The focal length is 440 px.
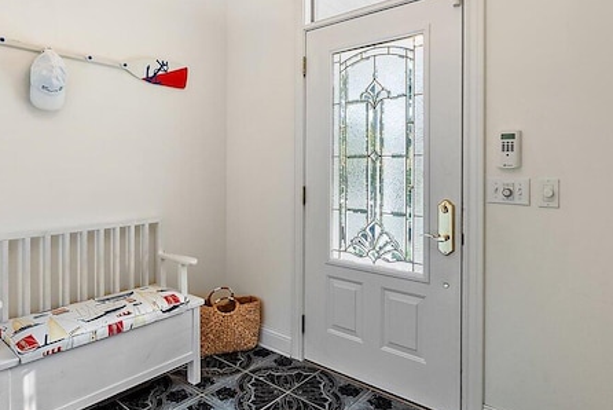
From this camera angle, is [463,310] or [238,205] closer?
[463,310]

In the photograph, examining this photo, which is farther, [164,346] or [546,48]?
[164,346]

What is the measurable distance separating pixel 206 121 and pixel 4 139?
1301mm

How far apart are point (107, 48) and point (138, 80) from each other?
25cm

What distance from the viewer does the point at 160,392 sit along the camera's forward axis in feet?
7.97

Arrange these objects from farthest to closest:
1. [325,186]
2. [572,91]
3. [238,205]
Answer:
[238,205]
[325,186]
[572,91]

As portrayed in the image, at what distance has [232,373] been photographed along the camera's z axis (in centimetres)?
268

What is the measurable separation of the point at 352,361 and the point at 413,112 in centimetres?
144

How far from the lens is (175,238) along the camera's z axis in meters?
2.93

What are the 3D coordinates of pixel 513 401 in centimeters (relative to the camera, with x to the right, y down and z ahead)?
(91, 86, 211)

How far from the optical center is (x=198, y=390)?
248 cm

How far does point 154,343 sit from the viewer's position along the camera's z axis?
2.31m

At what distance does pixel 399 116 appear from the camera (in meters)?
2.37

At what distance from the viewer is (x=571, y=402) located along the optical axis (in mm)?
1984

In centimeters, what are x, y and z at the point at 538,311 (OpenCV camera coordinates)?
(98, 45, 202)

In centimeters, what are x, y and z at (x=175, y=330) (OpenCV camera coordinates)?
(-72, 68, 241)

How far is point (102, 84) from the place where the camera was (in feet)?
7.99

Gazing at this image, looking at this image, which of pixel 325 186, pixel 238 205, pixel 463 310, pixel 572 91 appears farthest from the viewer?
pixel 238 205

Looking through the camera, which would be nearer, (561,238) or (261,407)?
(561,238)

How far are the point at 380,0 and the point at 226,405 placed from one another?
232 cm

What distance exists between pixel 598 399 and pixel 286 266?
1.67m

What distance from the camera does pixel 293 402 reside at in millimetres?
2390

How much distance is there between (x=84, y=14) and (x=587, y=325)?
9.38ft
